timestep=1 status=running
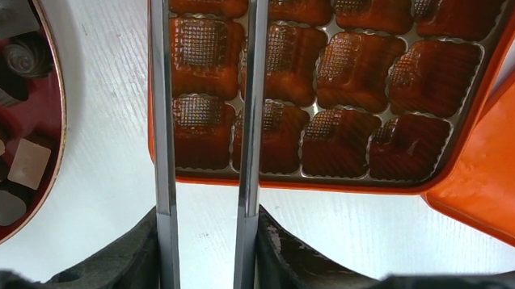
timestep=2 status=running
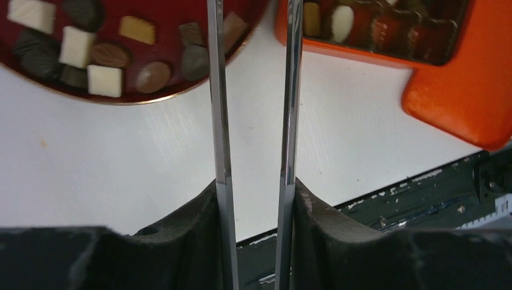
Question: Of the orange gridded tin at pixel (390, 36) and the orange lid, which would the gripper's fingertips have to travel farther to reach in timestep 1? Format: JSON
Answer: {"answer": "orange lid"}

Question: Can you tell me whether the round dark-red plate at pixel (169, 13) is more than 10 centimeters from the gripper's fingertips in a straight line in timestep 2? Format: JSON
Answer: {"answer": true}

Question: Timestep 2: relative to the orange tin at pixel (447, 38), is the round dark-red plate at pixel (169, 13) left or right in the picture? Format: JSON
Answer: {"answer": "left"}

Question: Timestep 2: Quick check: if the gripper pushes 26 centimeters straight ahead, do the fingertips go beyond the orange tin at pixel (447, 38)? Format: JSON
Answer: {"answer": true}

